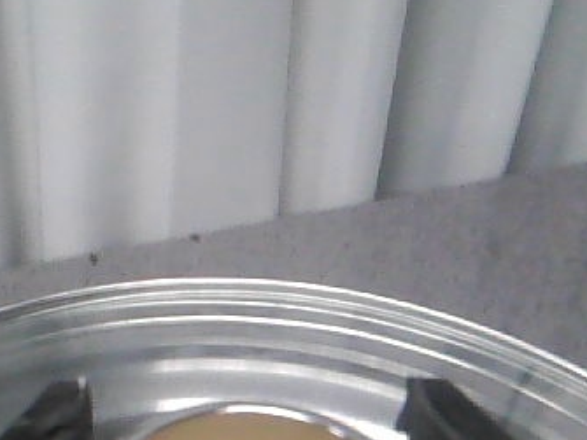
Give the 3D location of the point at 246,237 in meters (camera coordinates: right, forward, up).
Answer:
(-0.030, 0.536, -0.011)

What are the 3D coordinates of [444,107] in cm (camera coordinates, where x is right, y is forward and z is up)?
(10.4, 60.7, 7.8)

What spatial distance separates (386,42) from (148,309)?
14.43 inches

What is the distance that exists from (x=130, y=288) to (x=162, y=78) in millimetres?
285

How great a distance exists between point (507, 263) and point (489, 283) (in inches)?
1.11

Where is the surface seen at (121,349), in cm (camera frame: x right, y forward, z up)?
(-3.8, 18.8, -2.9)

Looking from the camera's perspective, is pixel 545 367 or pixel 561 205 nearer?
pixel 545 367

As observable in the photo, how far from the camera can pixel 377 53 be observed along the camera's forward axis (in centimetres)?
52.6

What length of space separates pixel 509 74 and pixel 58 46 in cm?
30.2

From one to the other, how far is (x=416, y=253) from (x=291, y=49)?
14.7cm

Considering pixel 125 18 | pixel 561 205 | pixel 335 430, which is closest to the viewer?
pixel 335 430

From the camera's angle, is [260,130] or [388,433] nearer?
[388,433]

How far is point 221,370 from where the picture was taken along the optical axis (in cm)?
19.4

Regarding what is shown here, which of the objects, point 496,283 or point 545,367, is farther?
point 496,283

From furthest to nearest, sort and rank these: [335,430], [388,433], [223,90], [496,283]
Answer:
[496,283]
[223,90]
[388,433]
[335,430]

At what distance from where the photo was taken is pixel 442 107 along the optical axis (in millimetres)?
607

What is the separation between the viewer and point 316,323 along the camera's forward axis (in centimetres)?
20.1

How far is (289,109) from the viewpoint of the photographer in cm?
54.1

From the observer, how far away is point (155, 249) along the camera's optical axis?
0.513 metres

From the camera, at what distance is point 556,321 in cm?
49.8

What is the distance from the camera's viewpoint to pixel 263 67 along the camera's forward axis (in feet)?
1.617

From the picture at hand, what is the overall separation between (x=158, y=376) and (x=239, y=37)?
0.313 metres

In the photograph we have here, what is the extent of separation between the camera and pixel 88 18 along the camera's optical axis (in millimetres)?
435
